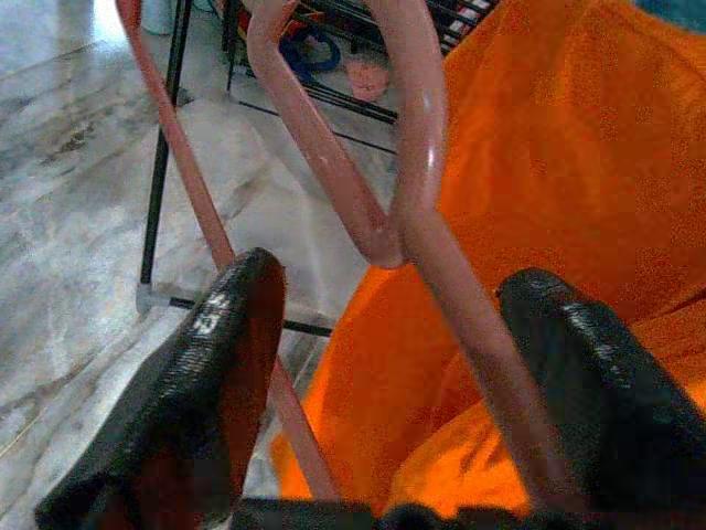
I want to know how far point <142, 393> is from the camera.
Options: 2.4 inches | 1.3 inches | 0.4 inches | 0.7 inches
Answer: 2.4 inches
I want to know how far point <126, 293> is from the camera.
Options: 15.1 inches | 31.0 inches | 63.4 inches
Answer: 31.0 inches
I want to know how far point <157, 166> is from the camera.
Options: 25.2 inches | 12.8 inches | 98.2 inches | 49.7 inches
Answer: 25.2 inches
